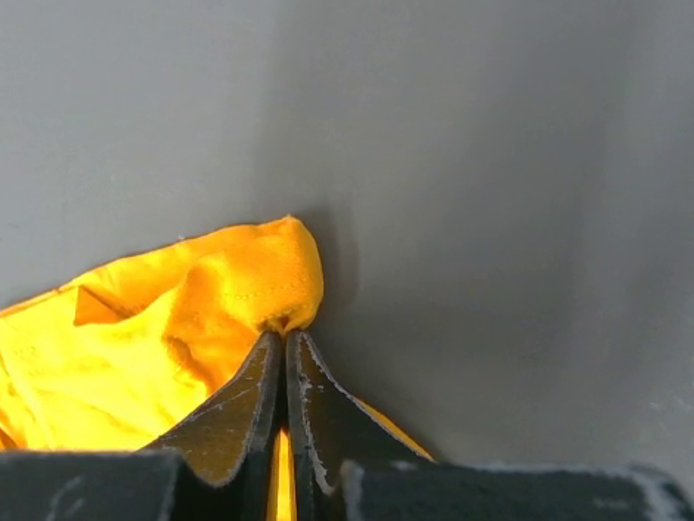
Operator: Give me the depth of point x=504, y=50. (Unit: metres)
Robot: 0.116
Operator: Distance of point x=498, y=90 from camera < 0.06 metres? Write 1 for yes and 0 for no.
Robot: 0
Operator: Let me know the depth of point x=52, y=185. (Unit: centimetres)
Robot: 16.5
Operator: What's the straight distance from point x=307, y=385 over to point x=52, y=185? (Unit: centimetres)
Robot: 11.1
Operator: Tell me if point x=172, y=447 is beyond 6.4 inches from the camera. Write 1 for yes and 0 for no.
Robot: 0
